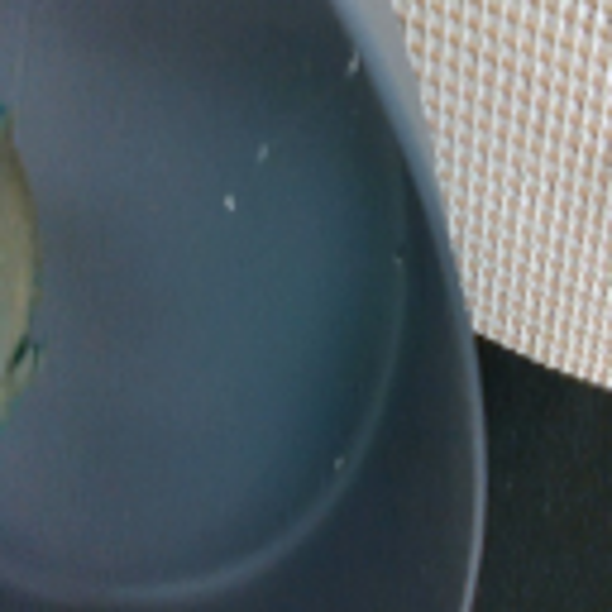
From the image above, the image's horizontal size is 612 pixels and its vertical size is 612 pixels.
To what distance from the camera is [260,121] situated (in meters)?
0.079

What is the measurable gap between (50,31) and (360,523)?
0.067 m

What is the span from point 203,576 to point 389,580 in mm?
42

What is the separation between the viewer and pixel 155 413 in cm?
9.8

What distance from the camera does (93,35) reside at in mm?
76

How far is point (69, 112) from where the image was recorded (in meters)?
0.080

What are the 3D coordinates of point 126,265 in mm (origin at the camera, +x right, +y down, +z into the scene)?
(-27, -5, 88)

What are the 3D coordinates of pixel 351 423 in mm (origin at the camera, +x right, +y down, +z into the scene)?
(7, 13, 90)

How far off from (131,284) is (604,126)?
0.231ft

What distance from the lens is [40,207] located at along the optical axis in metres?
0.084

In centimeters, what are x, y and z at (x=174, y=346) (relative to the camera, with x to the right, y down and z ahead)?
(-2.1, 0.4, 9.4)

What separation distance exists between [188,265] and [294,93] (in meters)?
0.026

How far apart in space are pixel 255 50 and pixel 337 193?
0.017 meters

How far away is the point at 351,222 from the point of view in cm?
8.0

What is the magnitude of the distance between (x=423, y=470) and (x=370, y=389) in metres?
0.013

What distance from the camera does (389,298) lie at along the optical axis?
0.265ft

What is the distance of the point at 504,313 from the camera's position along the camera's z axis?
0.298 ft

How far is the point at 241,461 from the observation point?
0.101 meters
